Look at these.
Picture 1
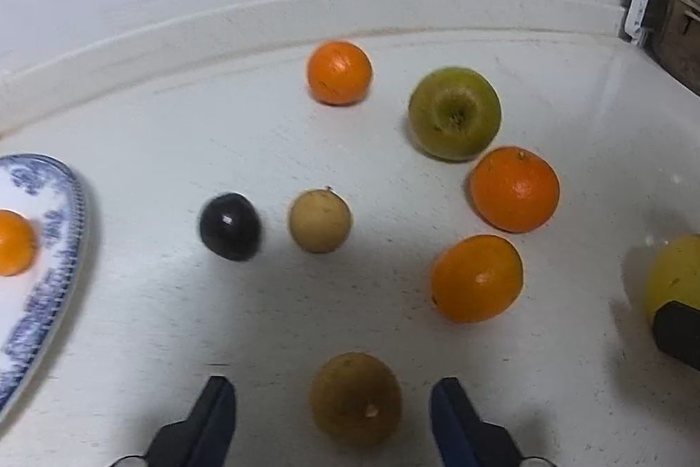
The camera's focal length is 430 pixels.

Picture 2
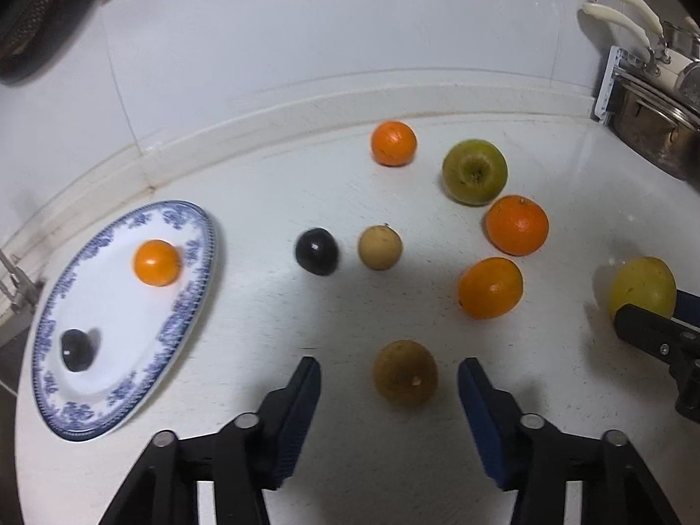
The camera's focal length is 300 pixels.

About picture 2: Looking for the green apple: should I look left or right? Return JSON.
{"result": "right"}
